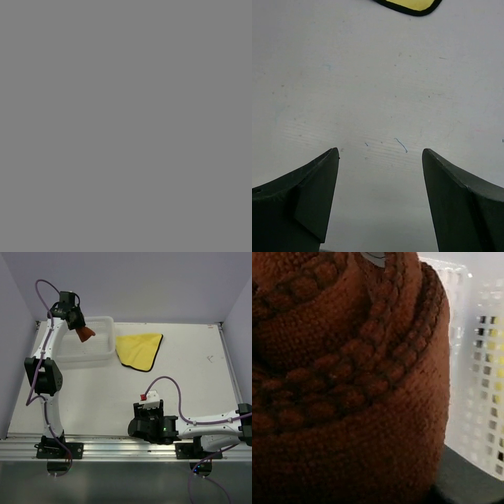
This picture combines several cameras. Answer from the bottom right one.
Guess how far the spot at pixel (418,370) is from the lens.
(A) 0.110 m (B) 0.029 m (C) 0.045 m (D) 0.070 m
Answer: D
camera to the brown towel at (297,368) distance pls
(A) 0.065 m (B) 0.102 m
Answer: A
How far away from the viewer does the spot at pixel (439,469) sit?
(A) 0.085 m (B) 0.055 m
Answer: A
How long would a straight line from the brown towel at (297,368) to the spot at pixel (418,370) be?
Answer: 0.022 m
